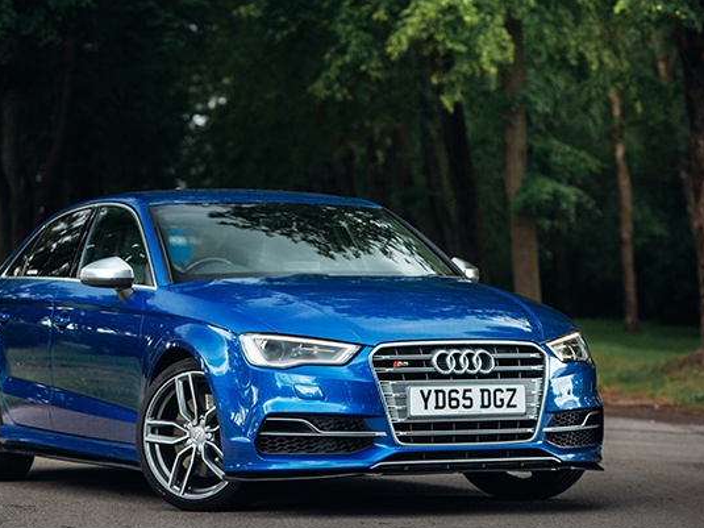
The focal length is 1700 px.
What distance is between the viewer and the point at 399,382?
8.09 m

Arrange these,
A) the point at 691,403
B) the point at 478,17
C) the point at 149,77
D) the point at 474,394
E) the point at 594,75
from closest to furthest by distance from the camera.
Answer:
the point at 474,394, the point at 691,403, the point at 478,17, the point at 594,75, the point at 149,77

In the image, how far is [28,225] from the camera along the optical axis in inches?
1513

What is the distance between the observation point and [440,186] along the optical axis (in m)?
39.2

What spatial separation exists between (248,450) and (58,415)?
82.6 inches

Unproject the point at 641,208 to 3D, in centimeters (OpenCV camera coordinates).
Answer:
(926, -177, 5455)

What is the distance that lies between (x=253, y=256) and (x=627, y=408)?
442 inches

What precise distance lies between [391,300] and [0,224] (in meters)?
28.9

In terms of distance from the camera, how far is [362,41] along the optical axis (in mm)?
29352

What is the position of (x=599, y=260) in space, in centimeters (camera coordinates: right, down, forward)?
(913, -15, 6292)

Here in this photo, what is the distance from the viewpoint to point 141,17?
32625mm

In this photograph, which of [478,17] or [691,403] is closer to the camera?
[691,403]

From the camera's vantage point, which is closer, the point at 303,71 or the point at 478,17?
the point at 478,17

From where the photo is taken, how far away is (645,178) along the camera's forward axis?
2091 inches

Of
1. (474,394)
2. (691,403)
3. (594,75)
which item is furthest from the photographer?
(594,75)

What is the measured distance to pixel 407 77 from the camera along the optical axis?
109ft

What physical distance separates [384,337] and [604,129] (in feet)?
134

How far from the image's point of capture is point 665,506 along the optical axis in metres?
9.04

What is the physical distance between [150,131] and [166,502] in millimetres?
35214

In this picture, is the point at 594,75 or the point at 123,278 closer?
the point at 123,278

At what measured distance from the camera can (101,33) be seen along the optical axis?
34351 millimetres

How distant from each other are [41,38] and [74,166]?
51.9 ft

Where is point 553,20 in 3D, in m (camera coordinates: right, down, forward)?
(3.56, -4.31, 30.15)
